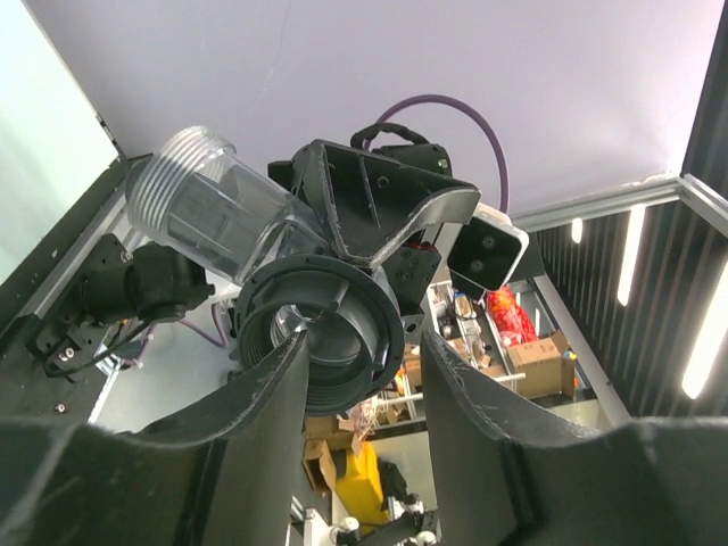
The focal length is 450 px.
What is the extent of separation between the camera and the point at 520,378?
163.46 inches

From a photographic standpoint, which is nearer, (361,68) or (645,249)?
(361,68)

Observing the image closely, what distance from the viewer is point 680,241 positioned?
2.943 metres

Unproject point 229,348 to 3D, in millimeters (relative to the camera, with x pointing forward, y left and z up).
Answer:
(872, 273, -142)

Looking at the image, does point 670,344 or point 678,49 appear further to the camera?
point 670,344

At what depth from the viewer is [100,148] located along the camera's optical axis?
0.627 meters

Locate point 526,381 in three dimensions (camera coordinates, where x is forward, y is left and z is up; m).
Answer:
(4.250, -1.517, -1.008)

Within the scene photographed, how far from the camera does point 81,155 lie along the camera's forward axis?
1.912ft

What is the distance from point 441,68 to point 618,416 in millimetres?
4476

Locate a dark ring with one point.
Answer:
(378, 330)

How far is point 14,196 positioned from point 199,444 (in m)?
0.549

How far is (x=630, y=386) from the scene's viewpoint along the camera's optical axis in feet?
13.195

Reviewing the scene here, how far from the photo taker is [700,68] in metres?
0.707

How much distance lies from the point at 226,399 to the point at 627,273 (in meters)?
4.168

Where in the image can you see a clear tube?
[216,222]

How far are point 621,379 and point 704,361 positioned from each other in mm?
1363

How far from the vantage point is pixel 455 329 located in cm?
458.3

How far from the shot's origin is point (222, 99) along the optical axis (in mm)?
690

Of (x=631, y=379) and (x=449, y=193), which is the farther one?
(x=631, y=379)
